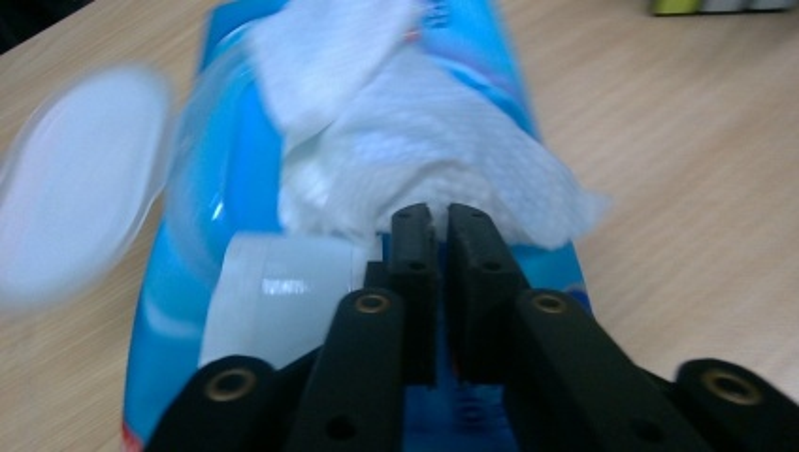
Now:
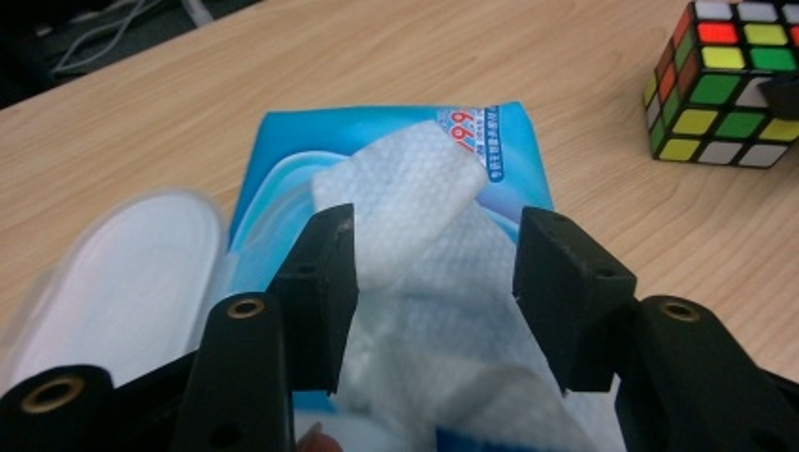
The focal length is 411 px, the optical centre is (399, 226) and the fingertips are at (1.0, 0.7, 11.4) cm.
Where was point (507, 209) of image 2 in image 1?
[456, 54]
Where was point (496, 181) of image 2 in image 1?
[443, 27]
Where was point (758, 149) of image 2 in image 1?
out of view
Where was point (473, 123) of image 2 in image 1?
out of view
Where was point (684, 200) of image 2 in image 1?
[684, 56]
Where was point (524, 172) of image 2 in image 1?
[471, 15]
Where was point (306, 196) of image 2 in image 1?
[249, 48]
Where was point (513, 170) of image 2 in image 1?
[460, 14]
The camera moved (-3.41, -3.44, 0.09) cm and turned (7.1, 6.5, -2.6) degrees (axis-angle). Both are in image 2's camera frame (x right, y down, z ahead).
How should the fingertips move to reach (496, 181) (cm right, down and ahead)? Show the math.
Match in image 1: (443, 27)
Lens distortion: small
Without the rotation = (443, 27) rotated by (-7.1, -6.5, 2.6) degrees = (403, 89)
Shift in x = 403 − 496 = -93 px
Pixels from centre = 403 − 399 = 4 px
Depth = (focal length × move right − pixels from centre × move ahead) / shift = (411 × (-3.41) − 4 × 0.09) / (-93) = (-1401.51 − 0.36) / (-93) = -1401.87 / (-93) = 15.1 cm
Right of the camera = (x − centre x) × depth / focal length = (496 − 399) × 15.1 / 411 = 3.6 cm
Down from the camera = (y − centre y) × depth / focal length = (181 − 226) × 15.1 / 411 = -1.7 cm
From the fingertips = (right, down, depth) − fingertips = (3.6, -1.7, 15.1) − (1.0, 0.7, 11.4) = (2.6, -2.4, 3.7) cm
Is that point where the fingertips would close? no
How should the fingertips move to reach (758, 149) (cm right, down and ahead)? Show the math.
Match in image 1: out of view, so can't triangulate
Depth ≈ 19.9 cm
Right of the camera ≈ 17.6 cm
Down from the camera ≈ -3.8 cm
From the fingertips = (right, down, depth) − fingertips = (17.6, -3.8, 19.9) − (1.0, 0.7, 11.4) = (16.6, -4.5, 8.5) cm
Is that point where the fingertips would close? no
